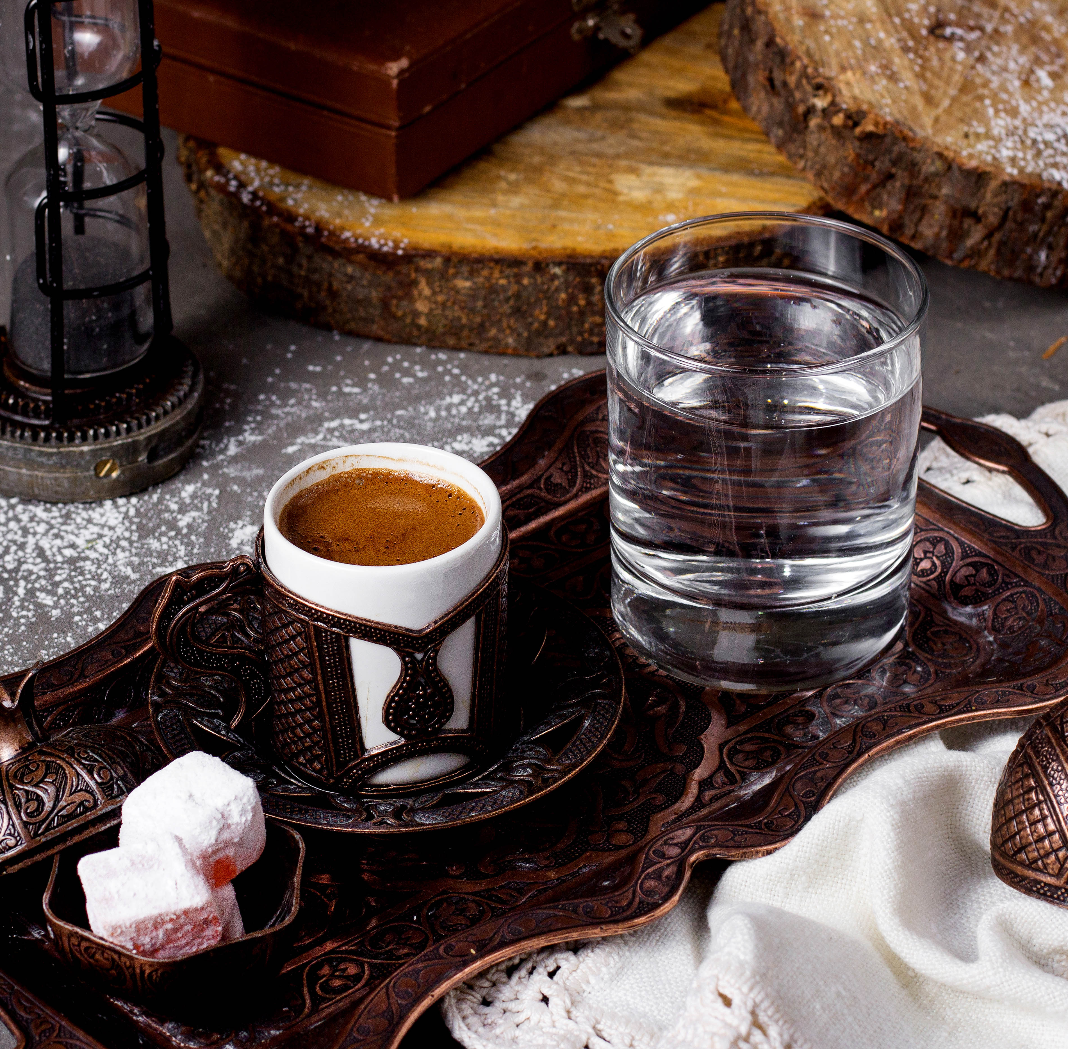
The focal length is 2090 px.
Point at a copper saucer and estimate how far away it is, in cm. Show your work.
Position in the image: (521, 774)
Opposite edges: (150, 703), (617, 719)
Size in pixels = √((617 - 150)² + (719 - 703)²) = 467 px
Real size ≈ 11.4 cm
Depth = focal length · real size / size in pixels = 2090 · 11.4 / 467 = 51.0 cm
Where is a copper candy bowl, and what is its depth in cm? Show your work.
Position in the image: (202, 966)
Opposite edges: (57, 946), (294, 919)
Size in pixels = √((294 - 57)² + (946 - 919)²) = 239 px
Real size ≈ 5.1 cm
Depth = focal length · real size / size in pixels = 2090 · 5.1 / 239 = 44.6 cm
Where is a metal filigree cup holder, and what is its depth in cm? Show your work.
Position in the image: (406, 706)
Opposite edges: (271, 687), (517, 706)
Size in pixels = √((517 - 271)² + (706 - 687)²) = 247 px
Real size ≈ 5.8 cm
Depth = focal length · real size / size in pixels = 2090 · 5.8 / 247 = 49.1 cm
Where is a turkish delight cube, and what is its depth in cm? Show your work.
Position in the image: (150, 899)
Opposite edges: (78, 864), (221, 934)
Size in pixels = √((221 - 78)² + (934 - 864)²) = 159 px
Real size ≈ 3.4 cm
Depth = focal length · real size / size in pixels = 2090 · 3.4 / 159 = 44.7 cm
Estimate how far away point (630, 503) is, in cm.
54.6
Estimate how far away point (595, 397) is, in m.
0.65
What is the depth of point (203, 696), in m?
0.52
